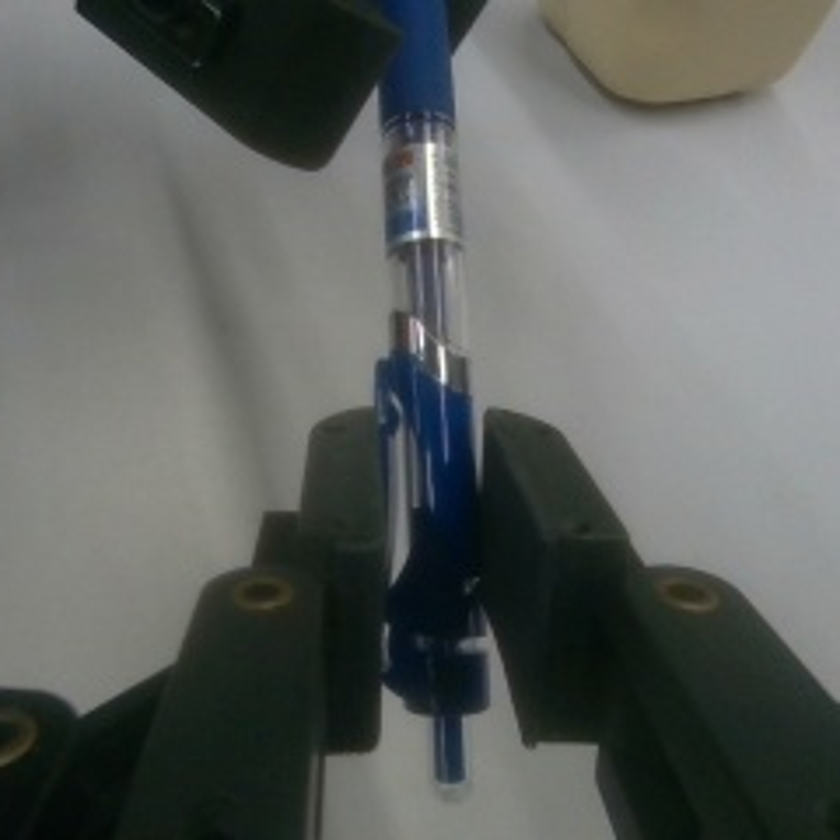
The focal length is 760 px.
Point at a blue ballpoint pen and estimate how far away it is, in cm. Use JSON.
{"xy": [435, 621], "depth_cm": 8.6}
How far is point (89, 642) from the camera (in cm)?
15.3
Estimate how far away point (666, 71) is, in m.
0.258
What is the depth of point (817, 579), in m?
0.179
